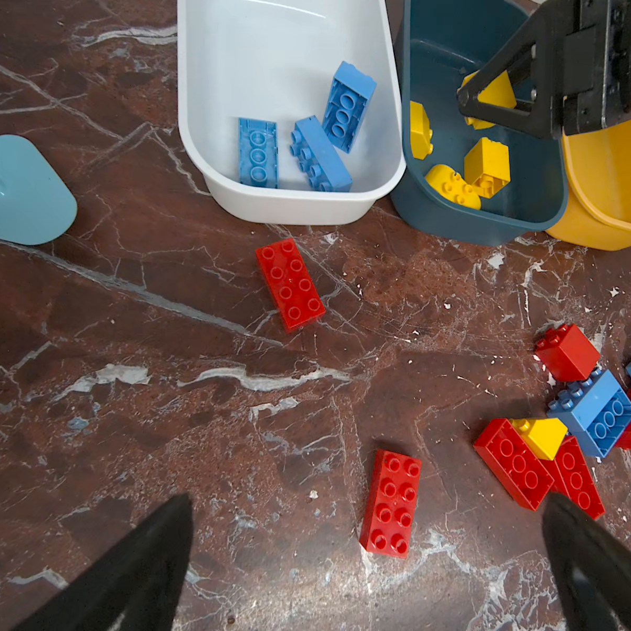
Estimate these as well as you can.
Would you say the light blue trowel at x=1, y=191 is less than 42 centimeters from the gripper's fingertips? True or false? True.
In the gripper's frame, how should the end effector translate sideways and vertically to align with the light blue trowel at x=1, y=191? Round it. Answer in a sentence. The alignment correction needed for the light blue trowel at x=1, y=191 in the end effector's frame is 25 centimeters left and 5 centimeters up.
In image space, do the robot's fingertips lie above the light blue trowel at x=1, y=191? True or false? False.
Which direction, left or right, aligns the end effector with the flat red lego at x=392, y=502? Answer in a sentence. To grasp the flat red lego at x=392, y=502, the jaws have to slide right.
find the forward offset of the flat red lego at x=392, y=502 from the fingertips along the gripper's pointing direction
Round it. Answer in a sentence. The forward offset of the flat red lego at x=392, y=502 from the gripper's fingertips along the gripper's pointing direction is 11 centimeters.
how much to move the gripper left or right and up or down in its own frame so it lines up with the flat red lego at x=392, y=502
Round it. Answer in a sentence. Aligning the claw with the flat red lego at x=392, y=502 in the gripper's own frame takes 2 centimeters right and 14 centimeters down.
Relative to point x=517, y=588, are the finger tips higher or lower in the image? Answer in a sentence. The finger tips are higher in the image.
